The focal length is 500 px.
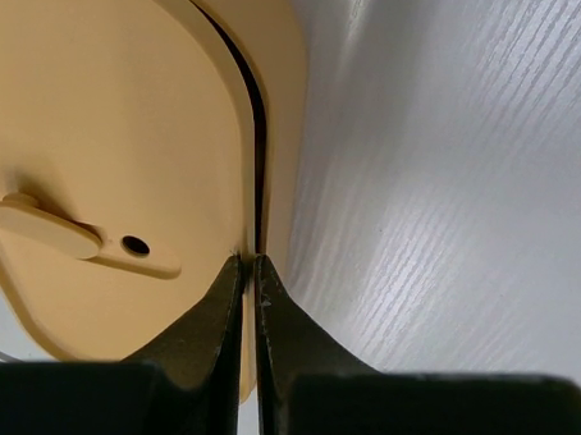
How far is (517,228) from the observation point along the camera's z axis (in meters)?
0.17

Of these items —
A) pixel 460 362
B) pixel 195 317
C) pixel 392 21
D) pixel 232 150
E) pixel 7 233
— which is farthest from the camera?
pixel 460 362

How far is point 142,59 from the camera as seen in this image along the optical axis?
0.11 meters

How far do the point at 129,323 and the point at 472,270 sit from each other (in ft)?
0.43

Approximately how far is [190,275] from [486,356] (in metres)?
0.14

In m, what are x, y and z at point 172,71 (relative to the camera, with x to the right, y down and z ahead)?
(-0.026, -0.032, 0.106)

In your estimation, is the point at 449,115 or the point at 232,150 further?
the point at 449,115

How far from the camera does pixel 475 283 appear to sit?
0.20 m

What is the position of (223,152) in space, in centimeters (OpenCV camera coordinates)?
(-1.6, -1.6, 11.9)

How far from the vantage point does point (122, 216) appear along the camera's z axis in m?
0.15

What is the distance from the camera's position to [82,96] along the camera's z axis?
0.389ft

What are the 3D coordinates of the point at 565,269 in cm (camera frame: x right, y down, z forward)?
(9.5, 1.8, 18.0)

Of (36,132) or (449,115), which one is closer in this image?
(36,132)

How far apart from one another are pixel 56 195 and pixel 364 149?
9.9 centimetres

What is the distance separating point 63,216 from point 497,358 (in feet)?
0.60

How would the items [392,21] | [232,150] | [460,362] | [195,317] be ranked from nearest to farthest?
[195,317], [232,150], [392,21], [460,362]

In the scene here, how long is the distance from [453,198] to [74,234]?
0.410 feet

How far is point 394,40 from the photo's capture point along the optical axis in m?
0.14

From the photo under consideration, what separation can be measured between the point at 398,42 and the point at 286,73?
3.5 centimetres

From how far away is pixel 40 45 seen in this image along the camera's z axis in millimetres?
110

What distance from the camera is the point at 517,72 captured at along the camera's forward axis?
0.455 feet

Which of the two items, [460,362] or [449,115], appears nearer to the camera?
[449,115]

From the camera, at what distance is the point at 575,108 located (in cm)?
14.1
